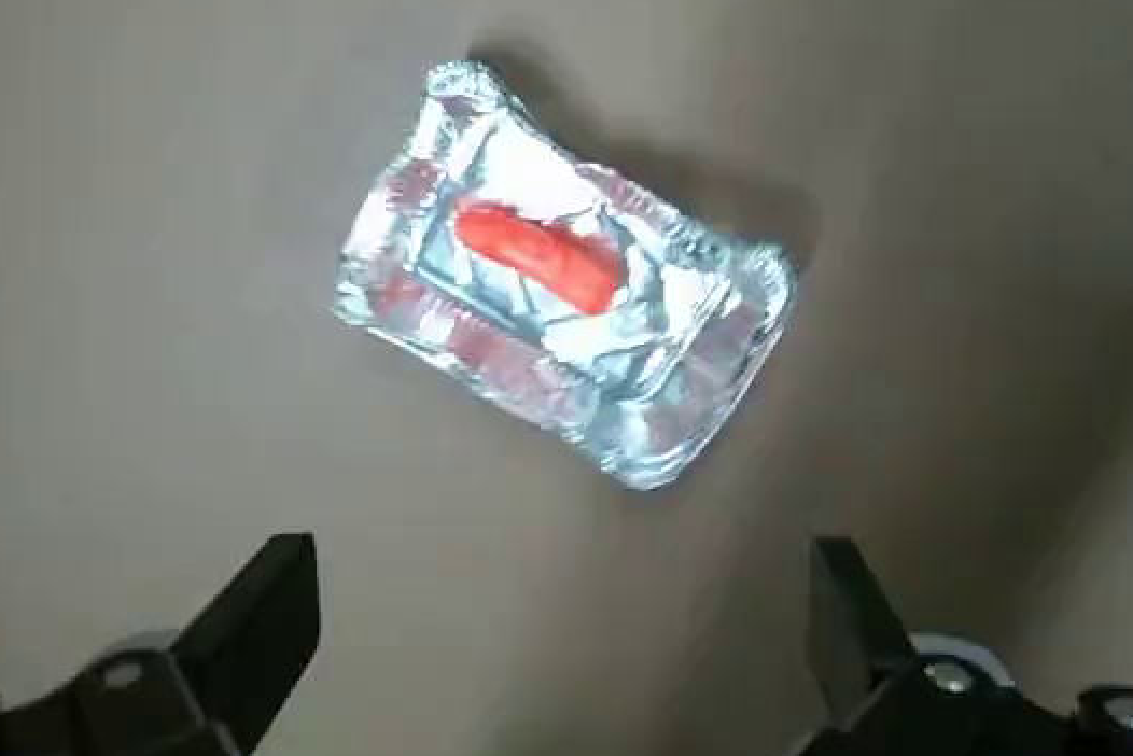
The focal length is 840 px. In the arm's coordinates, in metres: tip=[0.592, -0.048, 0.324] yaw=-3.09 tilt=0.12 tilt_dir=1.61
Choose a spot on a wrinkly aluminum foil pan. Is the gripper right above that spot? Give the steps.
Wrinkly aluminum foil pan: pixel (569, 300)
Going straight down, the gripper lands at: (608, 233)
Offset right in the picture: about -0.022 m
Offset up in the picture: about -0.038 m
Picture right, in the arm's axes = (cos(yaw), sin(yaw)) = (cos(-3.09), sin(-3.09)) = (-0.999, -0.052)
Picture up, in the arm's axes = (-sin(yaw), cos(yaw)) = (0.052, -0.999)
Move = offset right * picture right + offset up * picture up = -0.022 * (-0.999, -0.052) + (-0.038) * (0.052, -0.999) = (0.020, 0.039) m
Goal = tip + move = (0.592, -0.048) + (0.020, 0.039) = (0.612, -0.009) m
Length of the move = sqrt(0.020^2 + 0.039^2) = 0.044 m
Lined up (within 0.02 m)? 0.044 >= 0.02, so no
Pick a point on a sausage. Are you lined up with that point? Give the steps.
Sausage: pixel (539, 253)
Going straight down, the gripper lands at: (608, 233)
Offset right in the picture: about -0.037 m
Offset up in the picture: about -0.010 m
Picture right, in the arm's axes = (cos(yaw), sin(yaw)) = (cos(-3.09), sin(-3.09)) = (-0.999, -0.052)
Picture up, in the arm's axes = (-sin(yaw), cos(yaw)) = (0.052, -0.999)
Move = offset right * picture right + offset up * picture up = -0.037 * (-0.999, -0.052) + (-0.010) * (0.052, -0.999) = (0.036, 0.012) m
Goal = tip + move = (0.592, -0.048) + (0.036, 0.012) = (0.628, -0.036) m
Length of the move = sqrt(0.036^2 + 0.012^2) = 0.038 m
Lined up (within 0.02 m)? 0.038 >= 0.02, so no
